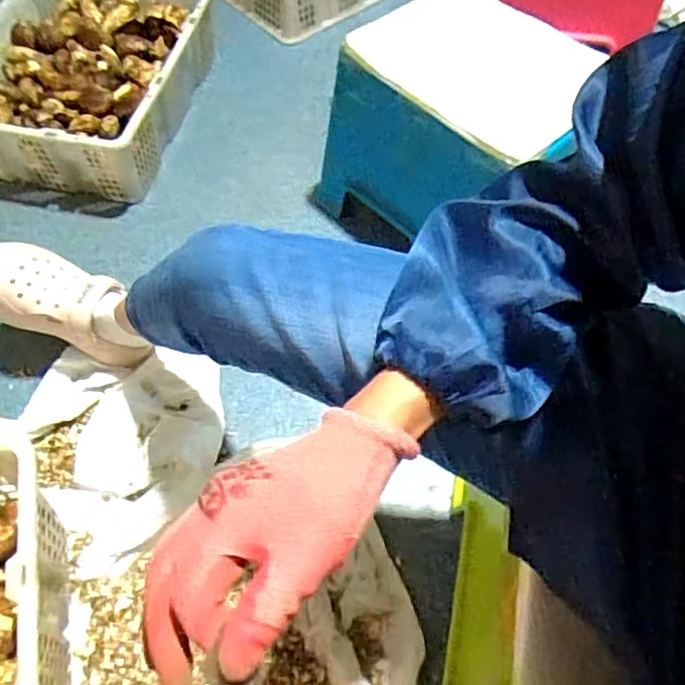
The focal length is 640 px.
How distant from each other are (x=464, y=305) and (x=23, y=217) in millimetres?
920

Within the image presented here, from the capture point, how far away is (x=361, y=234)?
3.427 ft

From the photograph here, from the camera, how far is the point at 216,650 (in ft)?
0.977

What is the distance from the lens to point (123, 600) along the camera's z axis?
0.752 m

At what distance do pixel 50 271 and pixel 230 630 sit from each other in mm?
627

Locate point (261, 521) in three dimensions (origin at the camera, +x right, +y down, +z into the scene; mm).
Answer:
(-38, 83, 302)

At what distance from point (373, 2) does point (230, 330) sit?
1075 mm

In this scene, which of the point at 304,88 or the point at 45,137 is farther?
the point at 304,88

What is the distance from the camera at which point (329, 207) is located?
1027 millimetres

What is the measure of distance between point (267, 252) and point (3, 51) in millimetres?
850

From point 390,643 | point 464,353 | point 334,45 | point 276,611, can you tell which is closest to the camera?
point 276,611

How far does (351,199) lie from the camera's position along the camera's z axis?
997 mm

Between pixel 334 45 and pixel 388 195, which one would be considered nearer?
pixel 388 195

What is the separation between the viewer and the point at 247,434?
0.864m

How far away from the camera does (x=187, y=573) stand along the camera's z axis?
29.6 cm

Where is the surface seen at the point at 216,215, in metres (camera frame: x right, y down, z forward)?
(-0.209, -0.212, 1.041)

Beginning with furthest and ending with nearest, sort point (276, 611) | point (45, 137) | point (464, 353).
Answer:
point (45, 137)
point (464, 353)
point (276, 611)

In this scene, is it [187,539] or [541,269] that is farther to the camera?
[541,269]

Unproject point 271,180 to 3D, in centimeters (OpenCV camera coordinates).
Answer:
(-12.0, -27.5, 106.5)

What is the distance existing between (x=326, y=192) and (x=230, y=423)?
398 millimetres

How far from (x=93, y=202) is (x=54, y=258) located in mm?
266

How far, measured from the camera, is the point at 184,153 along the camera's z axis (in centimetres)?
108.1

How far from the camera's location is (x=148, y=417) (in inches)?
33.37
